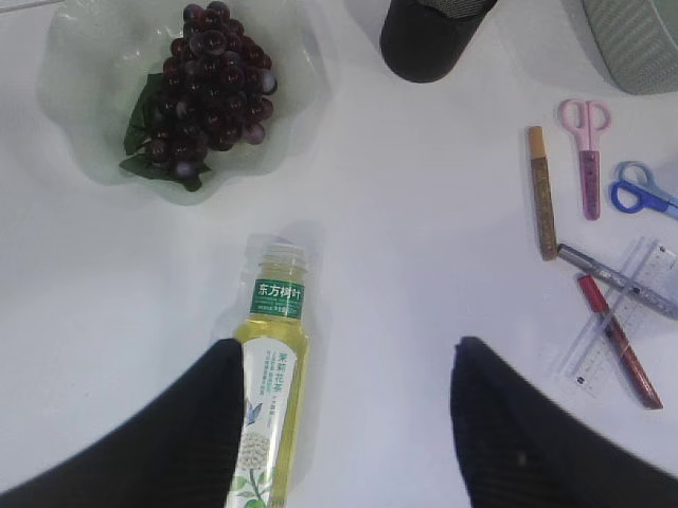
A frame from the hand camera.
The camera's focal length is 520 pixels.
How long would a straight line from the spot at pixel (102, 450) to the spot at pixel (557, 24) be? Report lengths in inches. Tell me briefly. Answer: Somewhere around 23.1 inches.
How distant is the spot at pixel (575, 399) from the spot at pixel (630, 85)? Report lengths in inches. Tell me briefly. Answer: 12.1 inches or so.
Can you measure the spot at pixel (119, 372) to the spot at pixel (76, 72)? Report lengths in inches. Tell me briefly. Answer: That's roughly 9.8 inches.
i need the depth for the spot at pixel (630, 85)
Report lengths in inches. Tell me briefly. Answer: I'd say 20.4 inches.
